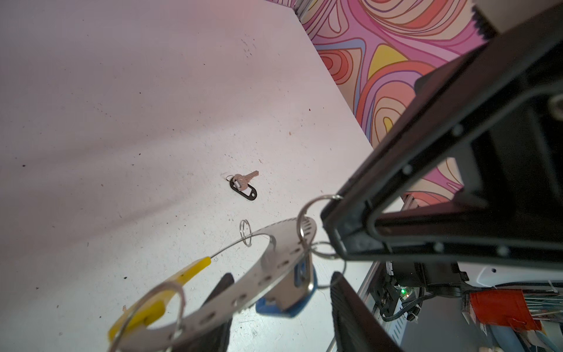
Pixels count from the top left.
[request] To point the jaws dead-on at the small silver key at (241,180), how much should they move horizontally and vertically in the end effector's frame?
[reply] Left 2.5 inches, down 2.6 inches.
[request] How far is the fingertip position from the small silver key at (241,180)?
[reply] Approximately 9.4 inches.
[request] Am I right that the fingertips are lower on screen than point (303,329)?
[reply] No.
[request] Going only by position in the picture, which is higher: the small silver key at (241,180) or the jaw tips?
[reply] The small silver key at (241,180).
